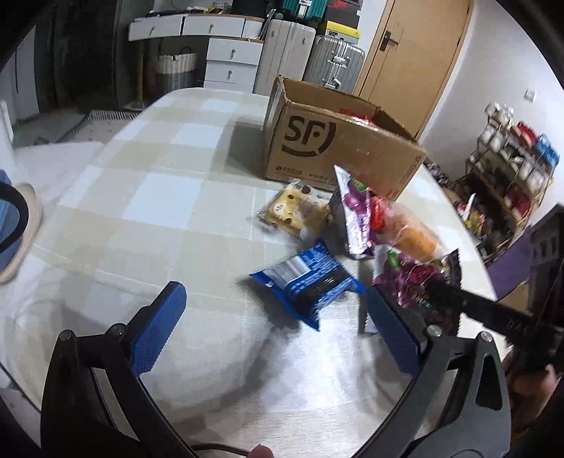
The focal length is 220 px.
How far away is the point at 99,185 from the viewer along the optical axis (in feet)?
0.701

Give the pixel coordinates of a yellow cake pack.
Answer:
[296,211]

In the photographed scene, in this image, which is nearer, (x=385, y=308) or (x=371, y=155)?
(x=385, y=308)

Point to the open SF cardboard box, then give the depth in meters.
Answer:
(338, 144), 0.243 meters

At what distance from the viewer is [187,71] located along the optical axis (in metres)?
1.323

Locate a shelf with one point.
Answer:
(511, 169)

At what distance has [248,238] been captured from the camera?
0.220 metres

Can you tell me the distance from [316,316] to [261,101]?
554mm

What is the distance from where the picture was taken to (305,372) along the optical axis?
142 mm

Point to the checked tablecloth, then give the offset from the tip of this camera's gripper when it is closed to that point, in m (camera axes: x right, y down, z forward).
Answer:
(158,183), offset (-0.150, -0.083, 0.111)

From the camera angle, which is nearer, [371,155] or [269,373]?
[269,373]

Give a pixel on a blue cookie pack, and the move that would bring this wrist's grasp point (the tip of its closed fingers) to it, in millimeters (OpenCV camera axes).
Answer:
[310, 282], offset (26, 13, 37)

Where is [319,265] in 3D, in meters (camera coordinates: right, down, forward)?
(0.037, 0.037, 0.183)

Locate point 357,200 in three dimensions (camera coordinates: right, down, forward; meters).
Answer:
(0.076, -0.020, 0.194)

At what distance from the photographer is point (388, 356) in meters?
0.160

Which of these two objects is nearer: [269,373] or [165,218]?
[269,373]

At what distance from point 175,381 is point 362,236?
0.642 feet

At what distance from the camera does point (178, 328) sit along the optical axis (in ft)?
0.468

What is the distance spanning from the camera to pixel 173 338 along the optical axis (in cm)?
13.6

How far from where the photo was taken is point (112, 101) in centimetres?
130.2

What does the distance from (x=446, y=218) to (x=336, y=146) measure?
13.85 inches

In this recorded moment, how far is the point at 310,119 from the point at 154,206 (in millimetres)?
201
